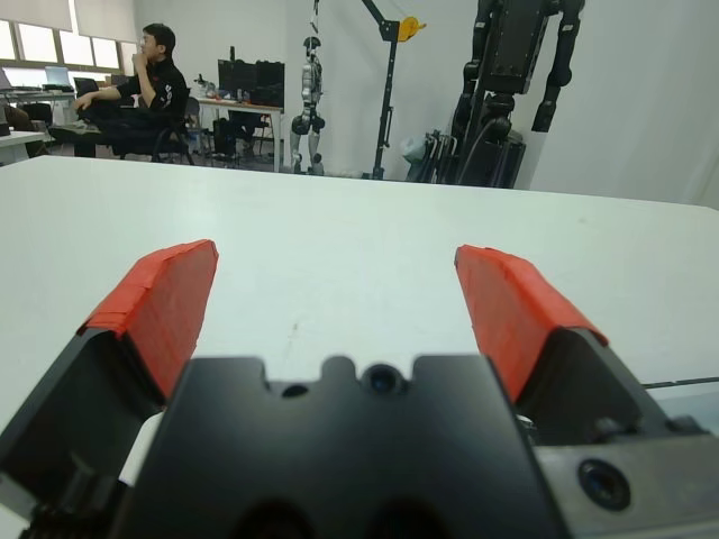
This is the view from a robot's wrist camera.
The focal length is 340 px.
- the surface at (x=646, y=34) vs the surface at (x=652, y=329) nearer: The surface at (x=652, y=329).
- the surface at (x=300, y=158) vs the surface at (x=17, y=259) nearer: The surface at (x=17, y=259).
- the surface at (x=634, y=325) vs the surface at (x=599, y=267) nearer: The surface at (x=634, y=325).
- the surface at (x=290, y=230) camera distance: 15.1 inches.
